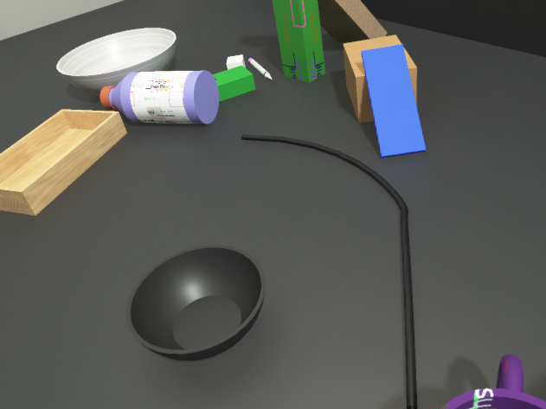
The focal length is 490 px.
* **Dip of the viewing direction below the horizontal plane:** 37°
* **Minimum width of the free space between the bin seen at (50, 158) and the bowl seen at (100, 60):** 52 mm
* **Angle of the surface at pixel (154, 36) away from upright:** 23°
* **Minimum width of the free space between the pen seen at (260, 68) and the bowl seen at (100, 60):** 113 mm
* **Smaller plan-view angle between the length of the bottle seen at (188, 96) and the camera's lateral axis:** 19°
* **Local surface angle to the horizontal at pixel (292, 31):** 90°
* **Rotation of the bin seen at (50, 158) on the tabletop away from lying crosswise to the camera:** 68°
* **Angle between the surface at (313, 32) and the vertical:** 0°
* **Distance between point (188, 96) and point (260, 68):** 177 mm
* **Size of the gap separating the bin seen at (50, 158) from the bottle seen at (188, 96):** 5 mm
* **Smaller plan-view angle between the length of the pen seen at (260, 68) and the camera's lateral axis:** 68°
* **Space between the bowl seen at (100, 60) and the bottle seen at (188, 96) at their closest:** 14 mm
